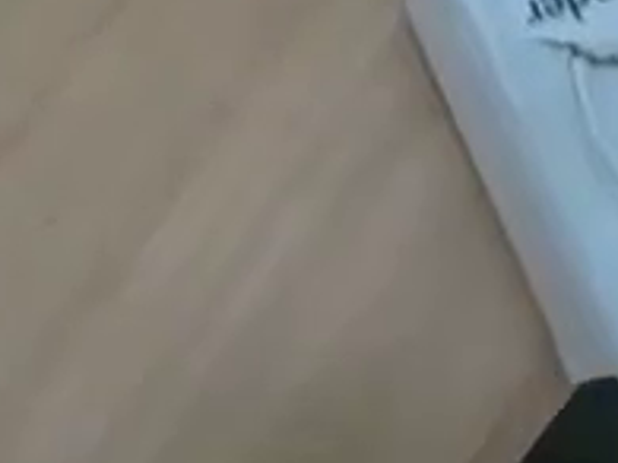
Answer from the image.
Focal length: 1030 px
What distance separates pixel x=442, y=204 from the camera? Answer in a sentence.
I'd estimate 4.6 inches.

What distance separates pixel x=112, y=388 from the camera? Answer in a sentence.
I'd estimate 4.4 inches.

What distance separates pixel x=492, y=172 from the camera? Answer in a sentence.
I'd estimate 4.2 inches.

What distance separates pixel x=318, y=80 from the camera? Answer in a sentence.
I'd estimate 4.8 inches.

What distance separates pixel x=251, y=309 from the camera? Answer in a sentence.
I'd estimate 4.5 inches.

